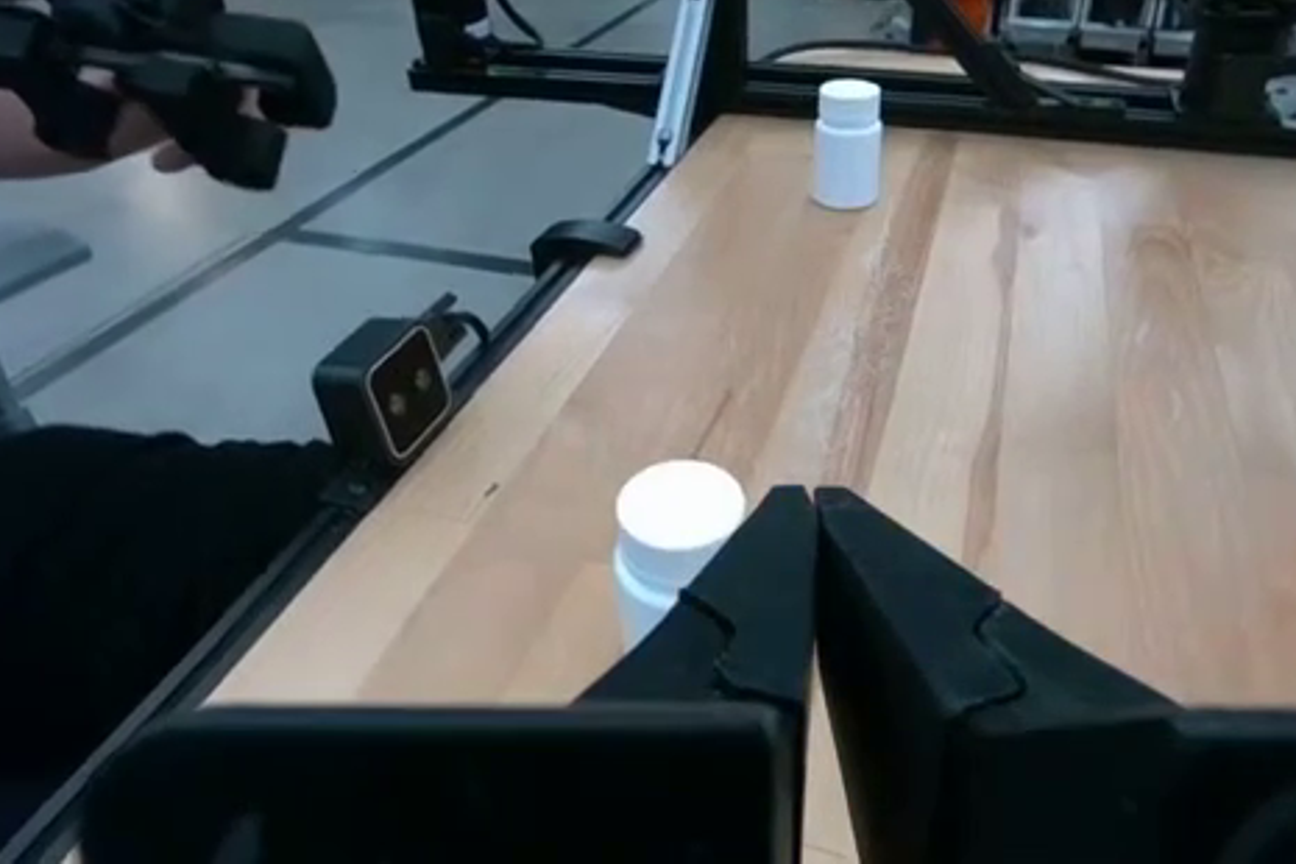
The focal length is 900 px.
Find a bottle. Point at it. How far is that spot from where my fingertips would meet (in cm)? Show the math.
Where the fingertips would meet: pixel (804, 521), depth: about 10.9 cm
Bottle: pixel (845, 143), depth: about 53.0 cm
Forward = object depth - fingertip depth = 53.0 - 10.9 = 42.1 cm
Right of the fingertips: about 6.5 cm
Down from the fingertips: about -15.1 cm
Total distance = sqrt(forward^2 + right^2 + down^2) = sqrt(42.1^2 + 6.5^2 + (-15.1)^2) = 45.2 cm
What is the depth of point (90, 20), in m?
0.40
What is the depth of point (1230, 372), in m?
0.40
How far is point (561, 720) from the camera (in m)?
0.04
